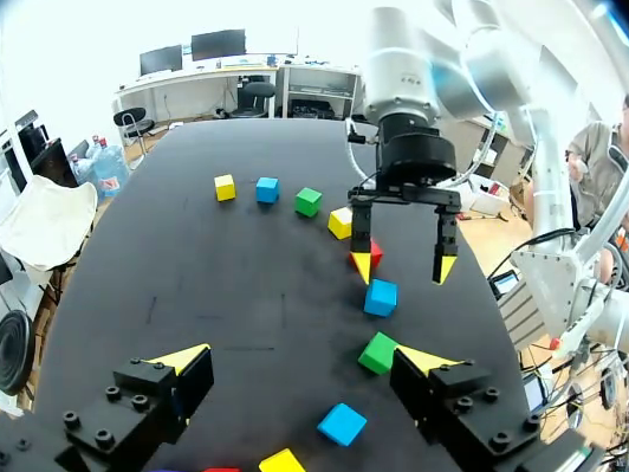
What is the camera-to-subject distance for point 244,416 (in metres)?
0.184

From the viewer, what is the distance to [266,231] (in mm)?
361

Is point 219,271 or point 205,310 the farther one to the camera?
point 219,271

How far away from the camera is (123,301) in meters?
0.245

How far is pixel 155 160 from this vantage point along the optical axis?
1.620 feet

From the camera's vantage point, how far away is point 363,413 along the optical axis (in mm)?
199

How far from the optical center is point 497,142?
1801 mm

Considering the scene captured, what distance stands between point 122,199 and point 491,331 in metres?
0.683

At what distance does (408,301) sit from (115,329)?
0.378m

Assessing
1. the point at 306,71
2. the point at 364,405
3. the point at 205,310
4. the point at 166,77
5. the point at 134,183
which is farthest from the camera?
the point at 306,71

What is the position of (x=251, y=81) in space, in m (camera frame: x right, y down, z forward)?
(-0.583, -1.522, 2.029)

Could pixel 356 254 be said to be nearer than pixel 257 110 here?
Yes

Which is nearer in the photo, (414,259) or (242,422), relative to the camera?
(242,422)

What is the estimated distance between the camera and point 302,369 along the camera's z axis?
228 millimetres

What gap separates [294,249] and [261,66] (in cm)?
231.9

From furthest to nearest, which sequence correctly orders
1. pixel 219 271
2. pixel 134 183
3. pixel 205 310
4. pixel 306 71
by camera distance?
1. pixel 306 71
2. pixel 134 183
3. pixel 219 271
4. pixel 205 310

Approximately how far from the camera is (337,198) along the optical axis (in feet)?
1.433

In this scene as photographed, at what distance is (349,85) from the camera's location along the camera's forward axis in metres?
2.474

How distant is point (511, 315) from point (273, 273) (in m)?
0.645

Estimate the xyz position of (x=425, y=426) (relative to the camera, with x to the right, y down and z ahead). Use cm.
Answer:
(3.9, 6.3, 6.0)

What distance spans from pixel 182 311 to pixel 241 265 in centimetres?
9.8

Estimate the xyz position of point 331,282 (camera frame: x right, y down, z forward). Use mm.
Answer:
(22, 58, 310)

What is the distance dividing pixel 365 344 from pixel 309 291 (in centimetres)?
9.4
